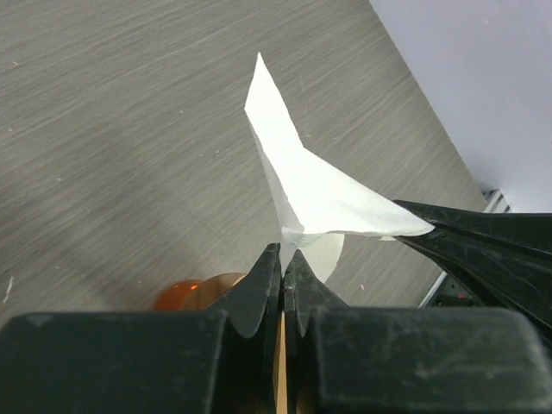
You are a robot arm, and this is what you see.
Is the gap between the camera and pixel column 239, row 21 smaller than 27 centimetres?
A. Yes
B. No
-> B. No
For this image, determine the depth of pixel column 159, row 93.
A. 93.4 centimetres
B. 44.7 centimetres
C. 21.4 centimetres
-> B. 44.7 centimetres
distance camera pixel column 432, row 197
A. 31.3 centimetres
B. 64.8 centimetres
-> B. 64.8 centimetres
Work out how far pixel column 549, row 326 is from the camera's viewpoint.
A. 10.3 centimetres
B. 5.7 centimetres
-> A. 10.3 centimetres
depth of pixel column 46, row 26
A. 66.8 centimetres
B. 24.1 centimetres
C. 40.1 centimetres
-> C. 40.1 centimetres
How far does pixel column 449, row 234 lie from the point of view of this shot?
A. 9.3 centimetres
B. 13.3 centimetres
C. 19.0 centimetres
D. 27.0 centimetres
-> B. 13.3 centimetres
